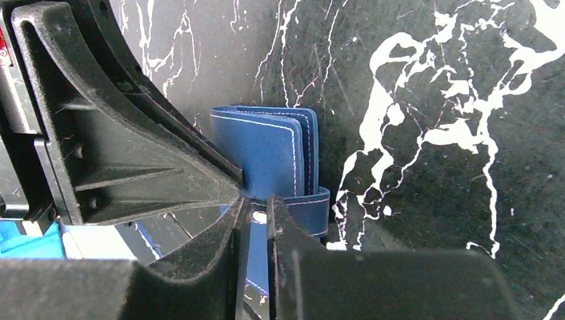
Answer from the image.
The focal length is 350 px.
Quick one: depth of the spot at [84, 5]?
~0.149 metres
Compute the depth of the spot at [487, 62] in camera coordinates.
~0.115 metres
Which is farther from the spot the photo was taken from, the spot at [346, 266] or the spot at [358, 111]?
the spot at [358, 111]
